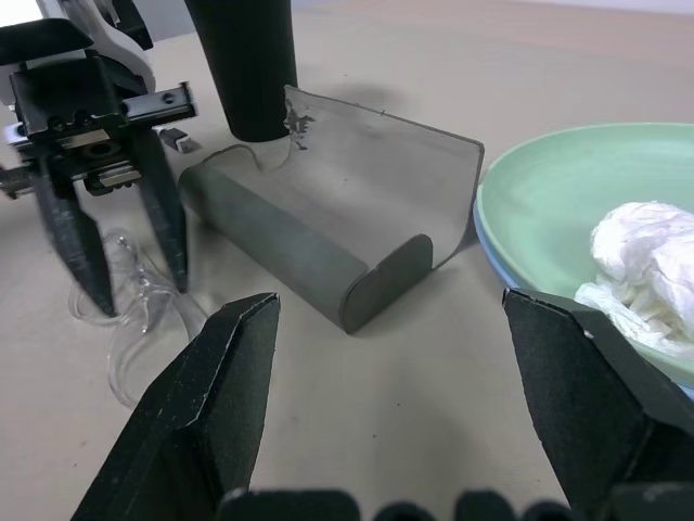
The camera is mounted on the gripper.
Looking at this photo, is the light blue plate at 478,230 farther from the camera than pixel 179,309?
(a) No
(b) Yes
-> a
Depth difference? pixel 95,394 vs. pixel 515,331.
(a) 0.044 metres
(b) 0.114 metres
(c) 0.071 metres
-> c
Guess how far pixel 76,213 is from the lens.
(a) 0.065 metres
(b) 0.180 metres
(c) 0.108 metres
-> b
What distance separates pixel 332,225 from the camera?
(a) 0.034 metres
(b) 0.123 metres
(c) 0.065 metres
(d) 0.234 metres
-> d
Please report the distance between the lens and pixel 535,268.
(a) 0.184 metres
(b) 0.028 metres
(c) 0.053 metres
(d) 0.099 metres
-> a
